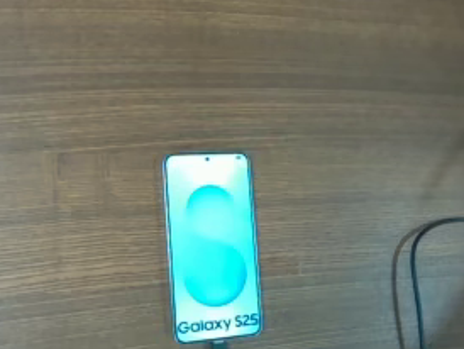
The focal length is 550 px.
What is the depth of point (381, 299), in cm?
47.9
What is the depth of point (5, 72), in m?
0.41
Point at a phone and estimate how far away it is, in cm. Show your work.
Pixel: (209, 178)
Edges: (207, 152), (218, 337)
Size in the image = √((218 − 207)² + (337 − 152)²) = 185 px
True size ≈ 14.4 cm
Depth = focal length × true size / size in the image = 550 × 14.4 / 185 = 42.8 cm
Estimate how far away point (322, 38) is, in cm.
49.3
